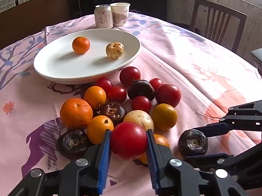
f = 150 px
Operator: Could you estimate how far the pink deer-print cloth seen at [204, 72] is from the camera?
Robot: Maybe 12.2 inches.
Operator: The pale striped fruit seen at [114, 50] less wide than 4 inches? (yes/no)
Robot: Yes.
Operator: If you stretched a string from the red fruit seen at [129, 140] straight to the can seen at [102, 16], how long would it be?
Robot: It comes to 18.7 inches.
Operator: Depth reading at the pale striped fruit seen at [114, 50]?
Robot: Somewhere near 12.3 inches.
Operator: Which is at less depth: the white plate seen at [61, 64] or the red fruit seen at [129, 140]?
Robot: It's the red fruit.
